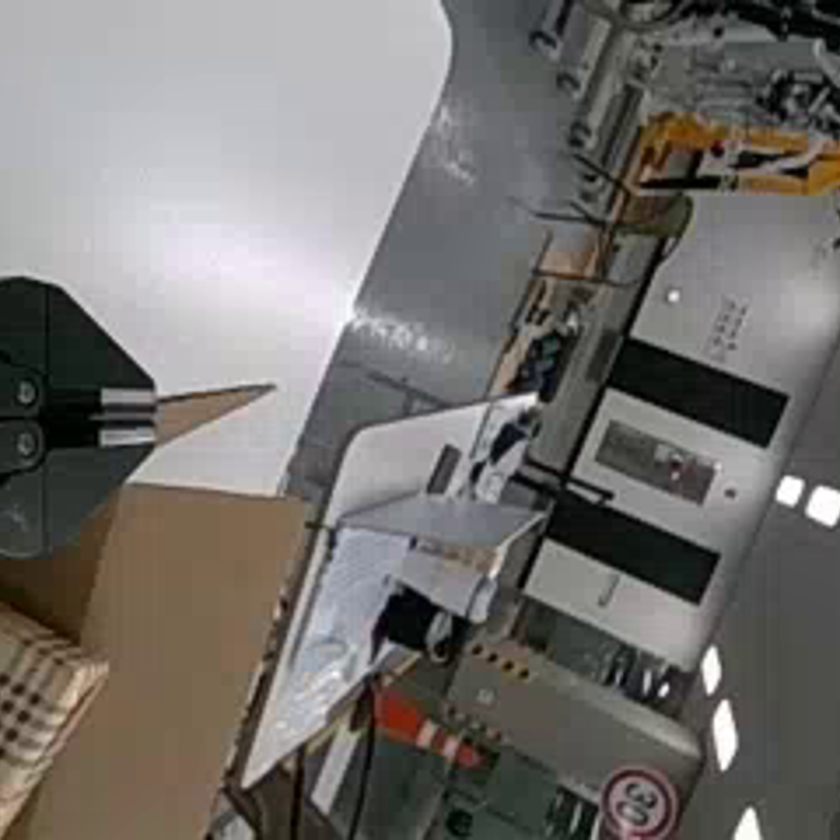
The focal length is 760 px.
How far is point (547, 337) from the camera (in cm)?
529.3
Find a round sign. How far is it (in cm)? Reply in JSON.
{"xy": [642, 803], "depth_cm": 453.8}
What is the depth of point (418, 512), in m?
1.241
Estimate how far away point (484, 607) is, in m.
1.473
